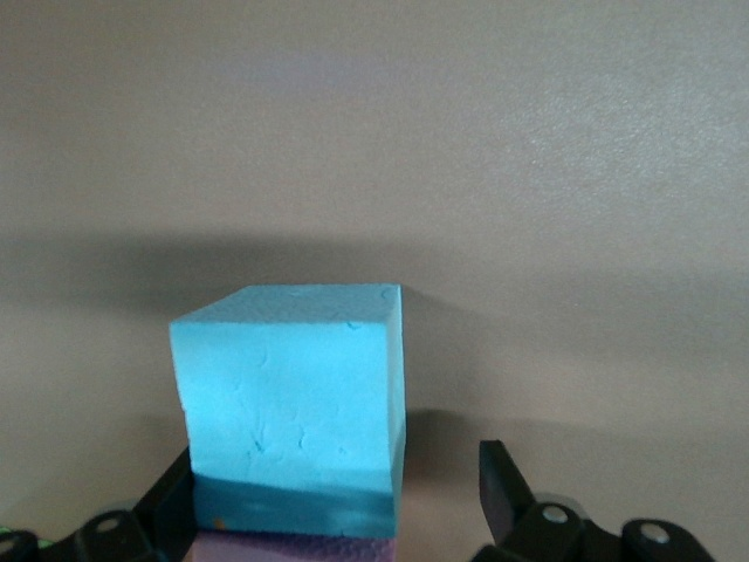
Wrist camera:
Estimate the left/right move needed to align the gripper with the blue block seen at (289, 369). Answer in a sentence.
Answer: The sideways correction needed to align the end effector with the blue block seen at (289, 369) is 12 mm left.
